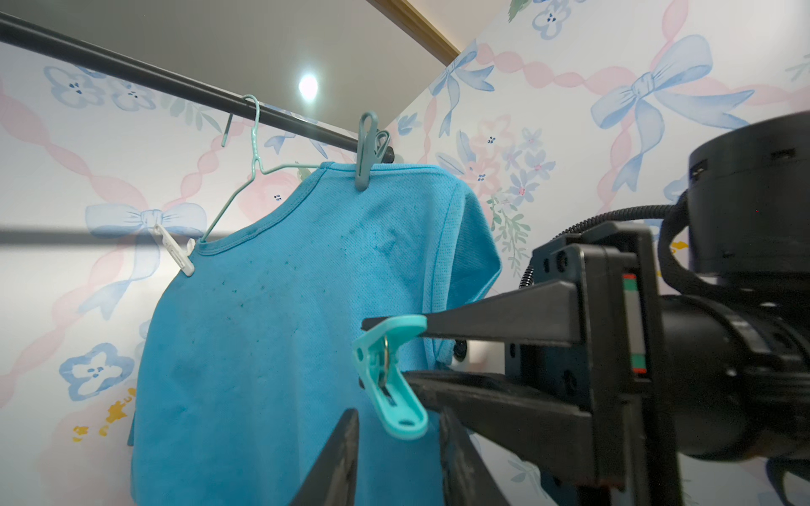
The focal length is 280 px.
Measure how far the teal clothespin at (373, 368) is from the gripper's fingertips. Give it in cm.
1.7

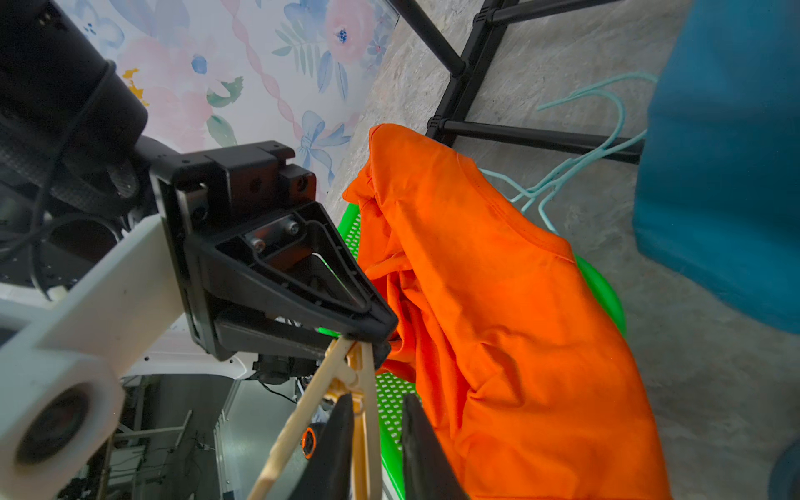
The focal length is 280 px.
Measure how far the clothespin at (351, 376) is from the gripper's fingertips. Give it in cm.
1.8

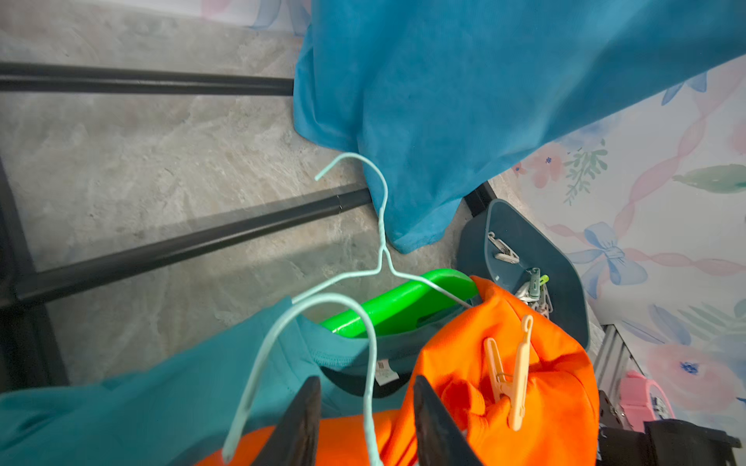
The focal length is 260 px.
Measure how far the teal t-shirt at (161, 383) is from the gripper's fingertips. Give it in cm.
9.7

